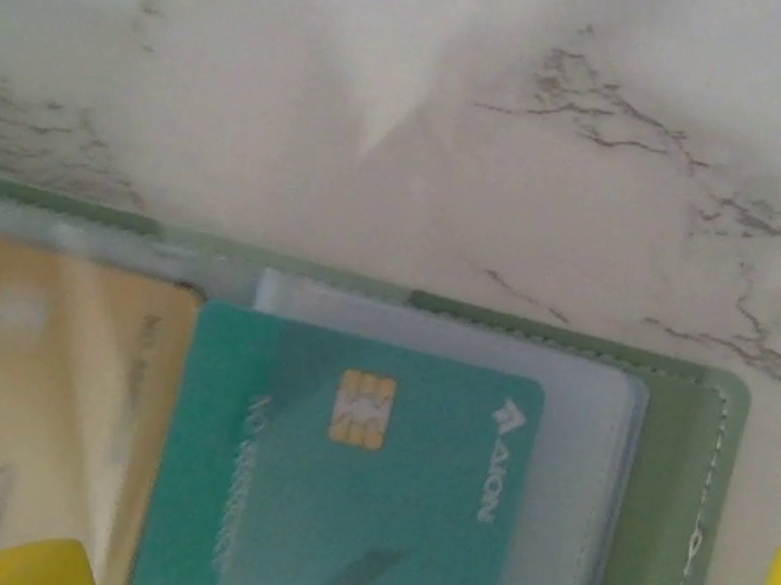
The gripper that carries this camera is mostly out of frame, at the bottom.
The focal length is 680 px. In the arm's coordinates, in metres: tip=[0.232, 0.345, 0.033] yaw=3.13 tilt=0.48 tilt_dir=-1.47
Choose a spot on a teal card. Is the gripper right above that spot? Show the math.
Teal card: pixel (374, 537)
Spot straight below the gripper: (433, 558)
Error right in the picture ~ -0.009 m
Error up in the picture ~ 0.003 m
Picture right, in the arm's axes = (cos(yaw), sin(yaw)) = (cos(3.13), sin(3.13)) = (-1.000, 0.012)
Picture up, in the arm's axes = (-sin(yaw), cos(yaw)) = (-0.012, -1.000)
Move = error right * picture right + error up * picture up = -0.009 * (-1.000, 0.012) + 0.003 * (-0.012, -1.000) = (0.009, -0.003) m
Target = tip + move = (0.232, 0.345) + (0.009, -0.003) = (0.241, 0.342) m
Length of the move = sqrt(0.009**2 + (-0.003)**2) = 0.009 m
Lined up (within 0.02 m)? 0.009 < 0.02, so yes
